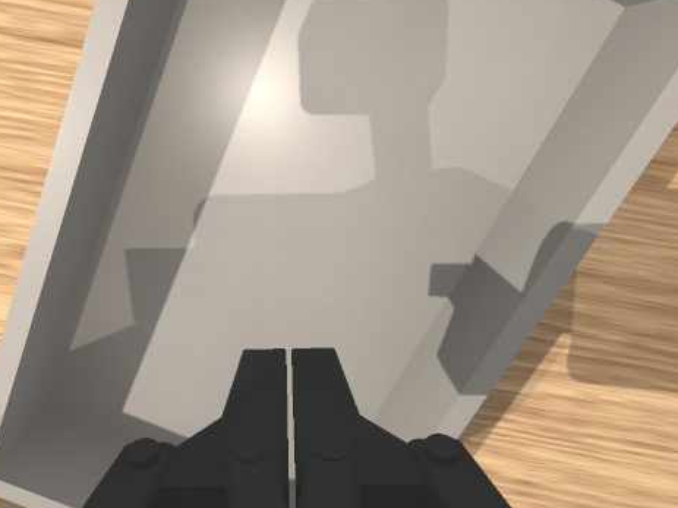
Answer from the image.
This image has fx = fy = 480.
- Along the viewing direction, how far away is the tray at x=341, y=154?
A) 7.5 cm B) 4.2 cm C) 13.5 cm
- C)
- Would you say point x=548, y=492 is behind point x=87, y=300, depth-wise, from the camera's view?
A) No B) Yes
- B)
- Point x=170, y=174 — depth?
A) 4.8 cm B) 8.0 cm C) 13.3 cm
- C)
